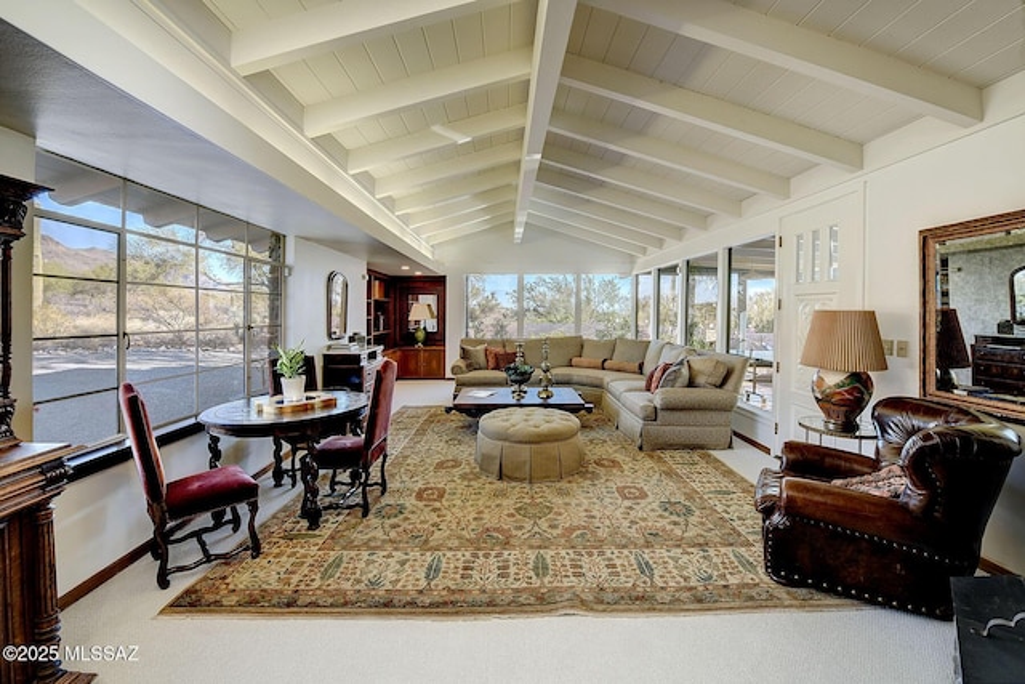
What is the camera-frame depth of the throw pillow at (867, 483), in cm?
226.2
